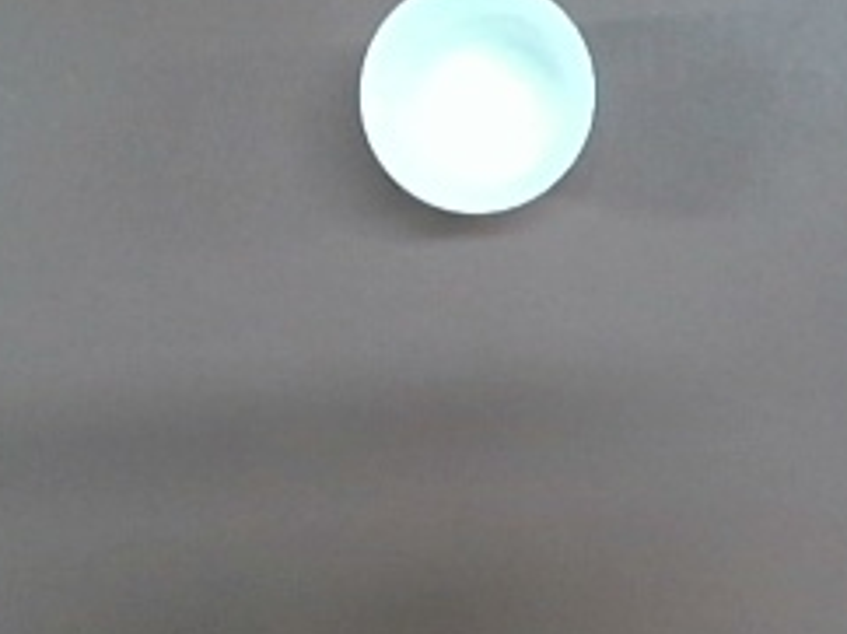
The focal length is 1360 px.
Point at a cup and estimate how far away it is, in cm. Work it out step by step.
Location: (474, 68)
Edges: (362, 94), (593, 94)
Span in the image = 593 - 362 = 231 px
Real span ≈ 7.7 cm
Depth = focal length * real span / span in the image = 1360 * 7.7 / 231 = 45.3 cm
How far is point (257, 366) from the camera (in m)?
0.533
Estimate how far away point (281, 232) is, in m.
0.525
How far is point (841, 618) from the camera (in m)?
0.545
